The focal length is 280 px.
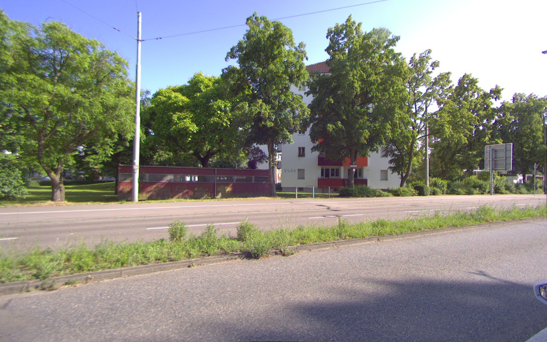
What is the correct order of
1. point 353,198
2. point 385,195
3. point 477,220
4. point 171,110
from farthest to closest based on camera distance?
point 171,110, point 385,195, point 353,198, point 477,220

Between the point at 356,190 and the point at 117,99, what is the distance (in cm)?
1847

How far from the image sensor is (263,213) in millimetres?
11731

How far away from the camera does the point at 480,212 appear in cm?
979

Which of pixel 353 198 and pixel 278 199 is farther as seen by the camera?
pixel 353 198

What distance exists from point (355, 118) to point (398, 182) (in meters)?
10.2

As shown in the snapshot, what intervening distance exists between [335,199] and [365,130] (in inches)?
216

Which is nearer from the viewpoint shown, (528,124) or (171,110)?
(171,110)

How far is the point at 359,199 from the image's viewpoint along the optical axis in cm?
1998

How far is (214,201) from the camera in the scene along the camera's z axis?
15042 mm

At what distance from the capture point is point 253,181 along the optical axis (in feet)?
74.5

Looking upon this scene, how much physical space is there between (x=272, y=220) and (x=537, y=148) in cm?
4731

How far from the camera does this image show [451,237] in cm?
699

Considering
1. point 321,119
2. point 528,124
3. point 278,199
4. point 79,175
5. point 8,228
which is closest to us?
point 8,228

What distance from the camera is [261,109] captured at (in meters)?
17.1

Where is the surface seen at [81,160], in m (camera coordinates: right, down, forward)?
(-19.67, -1.27, 28.44)

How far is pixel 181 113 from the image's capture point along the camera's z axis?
25.0m

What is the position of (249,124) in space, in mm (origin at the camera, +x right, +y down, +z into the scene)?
(-1864, -3401, 20226)

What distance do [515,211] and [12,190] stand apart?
71.9 ft

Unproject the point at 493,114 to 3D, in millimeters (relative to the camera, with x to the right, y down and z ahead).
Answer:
(32579, -8396, 41949)

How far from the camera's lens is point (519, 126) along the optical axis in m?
40.9

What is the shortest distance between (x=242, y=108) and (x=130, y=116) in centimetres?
672

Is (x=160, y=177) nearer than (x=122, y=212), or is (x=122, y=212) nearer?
(x=122, y=212)
